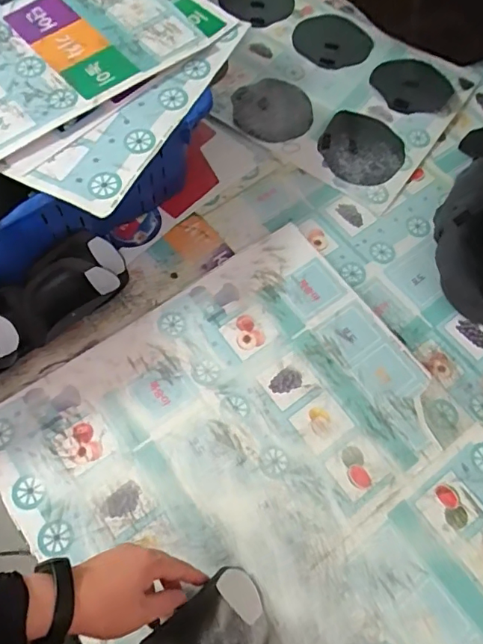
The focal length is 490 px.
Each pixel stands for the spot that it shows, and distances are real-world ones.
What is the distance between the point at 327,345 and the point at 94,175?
379mm

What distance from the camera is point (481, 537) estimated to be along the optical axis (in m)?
0.603

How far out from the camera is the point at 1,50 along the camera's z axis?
68.4 centimetres

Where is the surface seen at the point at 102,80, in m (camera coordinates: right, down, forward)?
(-0.187, -0.327, 0.668)

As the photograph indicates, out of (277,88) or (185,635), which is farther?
(277,88)

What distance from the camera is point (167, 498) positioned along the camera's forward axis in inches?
23.86

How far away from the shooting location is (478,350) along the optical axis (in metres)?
0.720

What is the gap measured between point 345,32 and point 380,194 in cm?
42.0

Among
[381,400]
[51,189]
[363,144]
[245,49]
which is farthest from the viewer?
[245,49]

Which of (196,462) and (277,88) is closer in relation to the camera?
(196,462)

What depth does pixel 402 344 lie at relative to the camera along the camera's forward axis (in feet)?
2.337

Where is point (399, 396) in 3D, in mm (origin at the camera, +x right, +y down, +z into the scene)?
(215, 101, 673)

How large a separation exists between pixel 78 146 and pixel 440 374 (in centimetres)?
57.5

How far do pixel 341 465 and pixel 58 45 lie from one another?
2.253 ft

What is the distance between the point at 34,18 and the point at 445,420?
2.645 feet

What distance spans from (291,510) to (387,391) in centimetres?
20.7

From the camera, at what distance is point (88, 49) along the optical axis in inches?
27.23

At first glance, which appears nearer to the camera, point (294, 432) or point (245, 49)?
point (294, 432)

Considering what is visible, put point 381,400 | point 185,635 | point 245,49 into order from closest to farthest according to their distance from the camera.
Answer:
point 185,635, point 381,400, point 245,49

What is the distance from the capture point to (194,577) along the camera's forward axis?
0.519 metres

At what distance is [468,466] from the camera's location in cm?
63.9

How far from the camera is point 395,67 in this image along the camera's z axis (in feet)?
3.124

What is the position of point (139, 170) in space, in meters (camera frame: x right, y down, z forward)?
(-0.126, -0.186, 0.609)
